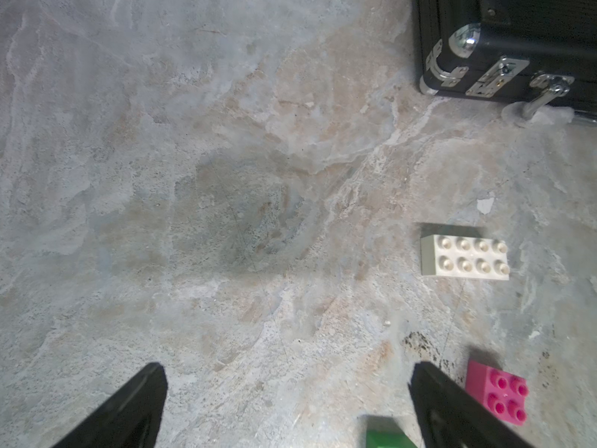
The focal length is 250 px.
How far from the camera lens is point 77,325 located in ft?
0.607

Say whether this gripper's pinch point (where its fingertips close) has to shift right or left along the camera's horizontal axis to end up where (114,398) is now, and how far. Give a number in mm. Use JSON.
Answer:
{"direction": "left", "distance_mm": 51}

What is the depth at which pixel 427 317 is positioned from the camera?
219 mm

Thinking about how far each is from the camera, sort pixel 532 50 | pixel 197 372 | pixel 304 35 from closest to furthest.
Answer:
1. pixel 197 372
2. pixel 532 50
3. pixel 304 35

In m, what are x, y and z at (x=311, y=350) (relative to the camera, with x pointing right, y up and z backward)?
(0.010, -0.096, -0.202)

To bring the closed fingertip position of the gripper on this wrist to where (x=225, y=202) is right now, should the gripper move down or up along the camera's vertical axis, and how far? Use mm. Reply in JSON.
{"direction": "up", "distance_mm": 69}

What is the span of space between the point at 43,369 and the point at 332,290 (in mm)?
227

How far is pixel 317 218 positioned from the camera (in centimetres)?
22.5

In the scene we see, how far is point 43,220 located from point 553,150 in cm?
48.1

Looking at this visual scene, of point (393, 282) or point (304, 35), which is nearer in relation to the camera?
point (393, 282)

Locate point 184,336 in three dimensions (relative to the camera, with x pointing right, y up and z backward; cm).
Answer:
(-9.0, -8.3, -19.2)

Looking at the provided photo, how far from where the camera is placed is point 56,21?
236 mm

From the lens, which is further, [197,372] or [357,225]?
[357,225]

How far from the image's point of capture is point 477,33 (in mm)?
207

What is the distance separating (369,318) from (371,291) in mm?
21

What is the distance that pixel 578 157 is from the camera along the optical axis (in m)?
0.272

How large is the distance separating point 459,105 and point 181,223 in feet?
0.967

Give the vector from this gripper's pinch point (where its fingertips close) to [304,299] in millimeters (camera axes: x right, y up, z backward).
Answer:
(8, -7, -115)

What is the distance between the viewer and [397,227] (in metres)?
0.233

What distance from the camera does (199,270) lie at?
20.4 cm

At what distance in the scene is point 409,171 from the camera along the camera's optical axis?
24.6 cm

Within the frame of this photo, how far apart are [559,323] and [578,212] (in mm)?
106

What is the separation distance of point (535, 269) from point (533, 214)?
5.0cm

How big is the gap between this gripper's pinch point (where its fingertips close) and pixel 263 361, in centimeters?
11.6

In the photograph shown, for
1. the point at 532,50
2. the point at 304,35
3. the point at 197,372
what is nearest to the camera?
the point at 197,372

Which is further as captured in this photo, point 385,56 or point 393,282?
point 385,56

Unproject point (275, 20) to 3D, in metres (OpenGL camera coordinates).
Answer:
(-0.024, 0.198, -0.265)
